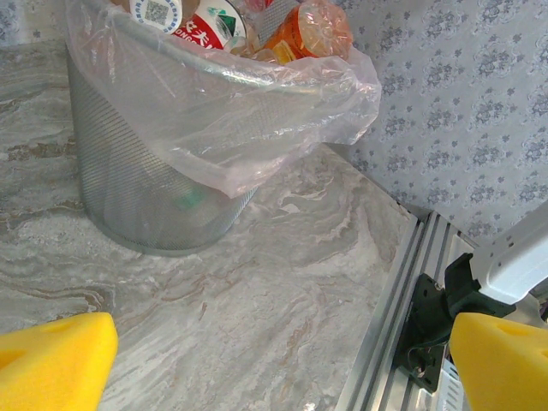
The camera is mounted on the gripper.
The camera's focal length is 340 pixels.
Would you say the green emblem seen at (228, 25) is less than 20 centimeters from the gripper's fingertips? True or false?
false
Say whether the arm needs to shift left or right to align with the QR code seen at (158, 12). Use a full sentence.
With respect to the fingers, the QR code seen at (158, 12) is located on the left.
